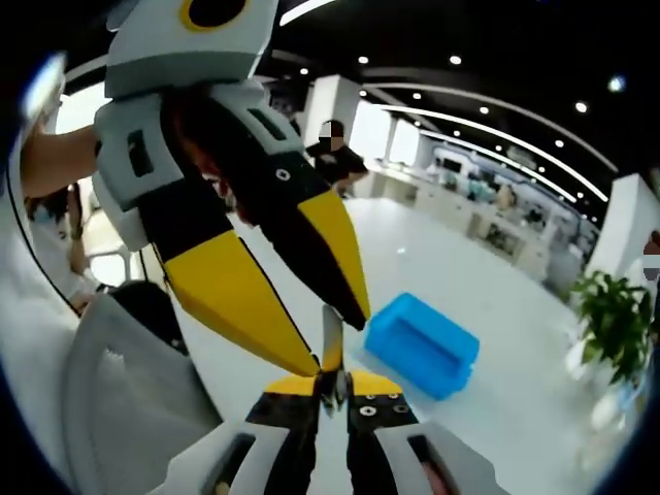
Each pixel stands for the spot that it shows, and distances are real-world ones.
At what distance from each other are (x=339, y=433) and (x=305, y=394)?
194mm

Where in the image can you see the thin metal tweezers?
(332, 334)

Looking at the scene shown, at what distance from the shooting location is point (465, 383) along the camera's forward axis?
0.22 meters

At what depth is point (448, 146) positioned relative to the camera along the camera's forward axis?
4.09 m

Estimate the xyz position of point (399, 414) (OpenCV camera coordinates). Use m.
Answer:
(0.024, 0.053, 0.062)

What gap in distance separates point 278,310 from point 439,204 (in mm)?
2638

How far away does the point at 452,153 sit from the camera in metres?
4.08

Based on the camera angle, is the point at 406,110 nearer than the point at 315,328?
No

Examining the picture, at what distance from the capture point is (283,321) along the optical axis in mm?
62

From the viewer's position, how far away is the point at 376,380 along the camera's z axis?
89 mm

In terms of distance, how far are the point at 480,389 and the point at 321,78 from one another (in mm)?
4211

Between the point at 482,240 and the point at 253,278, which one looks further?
the point at 482,240

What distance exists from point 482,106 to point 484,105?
0.08 m

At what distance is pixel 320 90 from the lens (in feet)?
9.28

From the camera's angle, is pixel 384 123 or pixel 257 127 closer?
pixel 257 127

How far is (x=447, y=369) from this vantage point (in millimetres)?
299

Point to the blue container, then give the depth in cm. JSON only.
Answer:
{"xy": [423, 345], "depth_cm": 34.0}

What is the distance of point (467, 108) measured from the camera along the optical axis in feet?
8.42

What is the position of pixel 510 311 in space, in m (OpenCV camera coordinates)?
(0.518, 0.138, 0.474)
